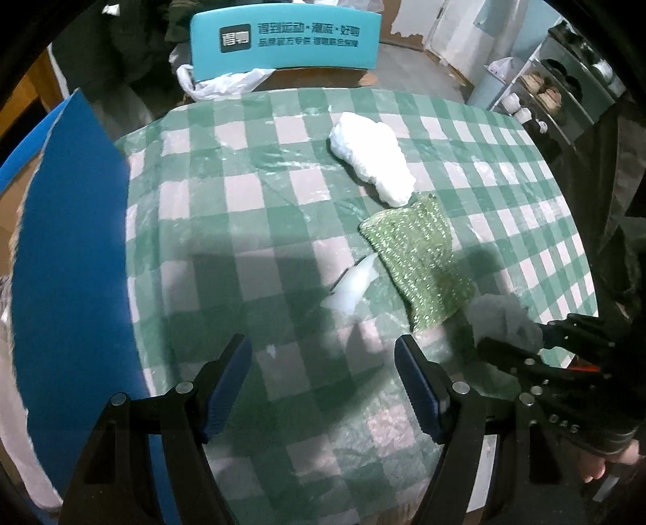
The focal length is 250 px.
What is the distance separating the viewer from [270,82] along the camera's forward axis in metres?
0.349

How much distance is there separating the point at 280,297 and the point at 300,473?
128mm

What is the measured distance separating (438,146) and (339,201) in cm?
16.0

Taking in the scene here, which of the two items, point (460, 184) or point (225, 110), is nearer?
point (225, 110)

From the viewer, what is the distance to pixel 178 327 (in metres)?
0.139

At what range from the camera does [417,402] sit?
0.079 metres

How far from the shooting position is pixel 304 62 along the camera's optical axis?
32.4 centimetres

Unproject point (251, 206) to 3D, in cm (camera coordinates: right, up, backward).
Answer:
(-5.4, 5.1, -18.3)

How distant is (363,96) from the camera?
230 mm

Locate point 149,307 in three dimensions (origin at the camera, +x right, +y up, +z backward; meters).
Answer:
(-0.119, -0.025, -0.140)

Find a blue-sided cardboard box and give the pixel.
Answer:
(68,258)

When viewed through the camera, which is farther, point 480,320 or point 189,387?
point 480,320

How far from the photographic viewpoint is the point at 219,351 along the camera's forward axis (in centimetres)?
14.4

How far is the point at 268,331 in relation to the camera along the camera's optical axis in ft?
0.523

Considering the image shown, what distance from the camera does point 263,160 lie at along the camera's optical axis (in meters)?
0.197

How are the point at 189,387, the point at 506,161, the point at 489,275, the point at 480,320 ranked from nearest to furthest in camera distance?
the point at 189,387 → the point at 480,320 → the point at 489,275 → the point at 506,161

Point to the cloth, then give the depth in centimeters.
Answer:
(420,263), 19.1 centimeters

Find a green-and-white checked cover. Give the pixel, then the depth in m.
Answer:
(250,225), 0.178 m

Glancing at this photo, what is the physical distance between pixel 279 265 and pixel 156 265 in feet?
0.299

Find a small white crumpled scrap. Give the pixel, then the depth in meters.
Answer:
[355,286], 0.172 meters
